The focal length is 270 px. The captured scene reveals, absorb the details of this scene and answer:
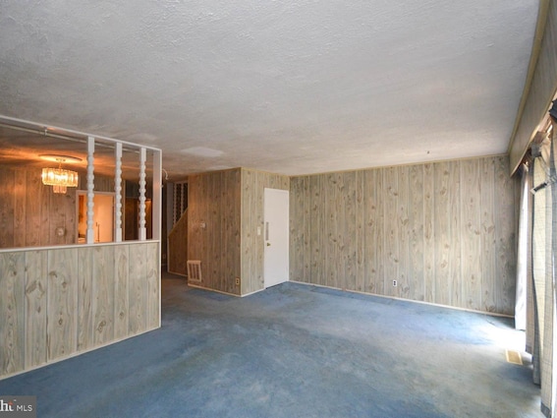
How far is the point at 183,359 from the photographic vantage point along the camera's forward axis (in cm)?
290

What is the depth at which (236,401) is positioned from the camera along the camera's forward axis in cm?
223

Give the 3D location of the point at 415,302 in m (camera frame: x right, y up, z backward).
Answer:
(2.46, -1.68, -4.77)

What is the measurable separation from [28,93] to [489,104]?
3834 millimetres

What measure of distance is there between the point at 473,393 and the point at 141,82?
3.72 meters

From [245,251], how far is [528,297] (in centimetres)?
413

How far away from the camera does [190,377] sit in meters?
2.57

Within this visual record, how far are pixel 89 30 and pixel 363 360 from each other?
3.50m

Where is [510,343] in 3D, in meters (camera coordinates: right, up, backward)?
(2.85, -1.65, -3.23)

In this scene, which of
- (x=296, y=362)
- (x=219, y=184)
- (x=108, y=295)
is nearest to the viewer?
(x=296, y=362)

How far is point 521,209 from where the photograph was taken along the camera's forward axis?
11.5 feet

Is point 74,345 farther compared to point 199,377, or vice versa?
point 74,345

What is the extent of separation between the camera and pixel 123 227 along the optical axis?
7.42m

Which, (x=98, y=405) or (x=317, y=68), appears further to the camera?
(x=98, y=405)

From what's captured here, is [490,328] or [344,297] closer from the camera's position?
[490,328]

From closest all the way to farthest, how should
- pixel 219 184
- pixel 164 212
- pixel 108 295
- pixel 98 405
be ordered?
1. pixel 98 405
2. pixel 108 295
3. pixel 219 184
4. pixel 164 212

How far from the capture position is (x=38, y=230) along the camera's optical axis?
5951 millimetres

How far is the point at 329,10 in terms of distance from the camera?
48.8 inches

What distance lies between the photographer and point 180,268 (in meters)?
7.36

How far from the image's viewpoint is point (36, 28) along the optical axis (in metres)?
1.40

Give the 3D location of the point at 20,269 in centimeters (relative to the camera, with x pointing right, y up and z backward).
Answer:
(-258, -61, -272)

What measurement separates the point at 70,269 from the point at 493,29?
164 inches

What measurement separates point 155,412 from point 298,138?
299 centimetres
